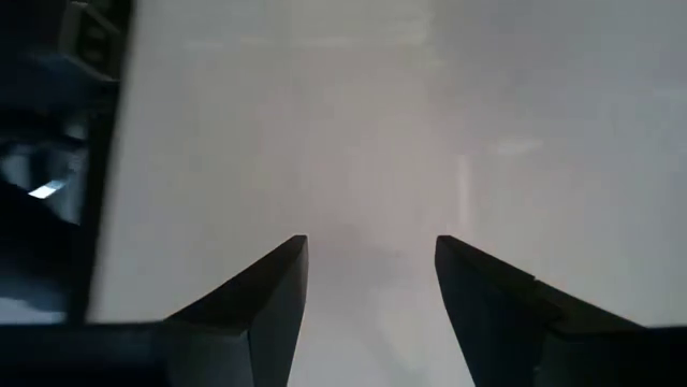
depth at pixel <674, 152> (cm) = 27.3
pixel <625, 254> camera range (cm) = 26.3
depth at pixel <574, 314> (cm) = 5.8
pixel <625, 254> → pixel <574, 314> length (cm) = 27.3
